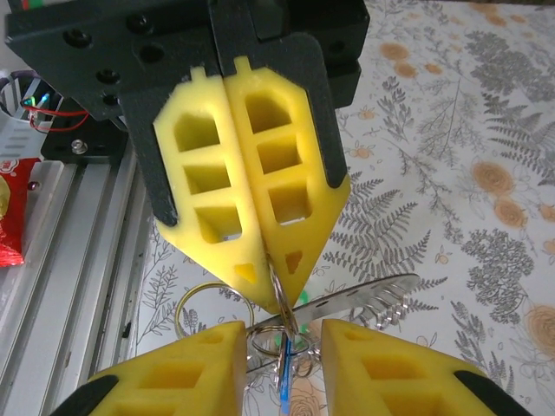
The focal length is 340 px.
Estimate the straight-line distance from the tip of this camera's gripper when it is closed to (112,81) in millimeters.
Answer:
90

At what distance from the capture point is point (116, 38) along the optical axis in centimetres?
8.7

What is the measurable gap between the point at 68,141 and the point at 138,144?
0.279m

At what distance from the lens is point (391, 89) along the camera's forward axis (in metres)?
0.398

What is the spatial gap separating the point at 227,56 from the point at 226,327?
0.068 metres

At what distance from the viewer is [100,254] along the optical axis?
0.265 m

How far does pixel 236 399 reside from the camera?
0.256 feet

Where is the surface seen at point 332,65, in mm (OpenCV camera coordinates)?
(20, -53, 126)

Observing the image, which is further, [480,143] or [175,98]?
[480,143]

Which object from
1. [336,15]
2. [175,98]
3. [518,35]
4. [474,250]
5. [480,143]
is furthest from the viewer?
[518,35]

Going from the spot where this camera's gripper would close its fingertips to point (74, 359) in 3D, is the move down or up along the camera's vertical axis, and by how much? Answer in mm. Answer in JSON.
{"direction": "down", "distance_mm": 65}

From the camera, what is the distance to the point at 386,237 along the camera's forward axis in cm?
28.7

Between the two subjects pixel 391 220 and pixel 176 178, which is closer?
pixel 176 178

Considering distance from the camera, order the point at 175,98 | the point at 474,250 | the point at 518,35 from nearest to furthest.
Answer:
the point at 175,98
the point at 474,250
the point at 518,35

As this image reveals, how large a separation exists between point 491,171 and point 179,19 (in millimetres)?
346

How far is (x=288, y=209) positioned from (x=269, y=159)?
0.051 ft

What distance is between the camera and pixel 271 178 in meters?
0.087

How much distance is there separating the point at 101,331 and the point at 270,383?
0.124 meters

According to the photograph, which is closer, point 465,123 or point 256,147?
point 256,147

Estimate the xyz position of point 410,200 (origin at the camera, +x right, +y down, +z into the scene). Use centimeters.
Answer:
(12.0, -0.7, 31.0)

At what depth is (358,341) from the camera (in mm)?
76

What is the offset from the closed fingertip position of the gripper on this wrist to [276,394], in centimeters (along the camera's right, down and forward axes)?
(-0.4, 8.5, 12.4)

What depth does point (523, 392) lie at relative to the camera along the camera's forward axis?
22.7cm

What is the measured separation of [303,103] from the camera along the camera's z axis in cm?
8.6

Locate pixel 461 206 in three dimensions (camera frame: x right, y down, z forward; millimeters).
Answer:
(168, -1, 310)

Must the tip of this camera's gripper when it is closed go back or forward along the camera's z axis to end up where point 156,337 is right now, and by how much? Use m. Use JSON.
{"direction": "forward", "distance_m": 0.138}

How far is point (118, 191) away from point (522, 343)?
1.128 ft
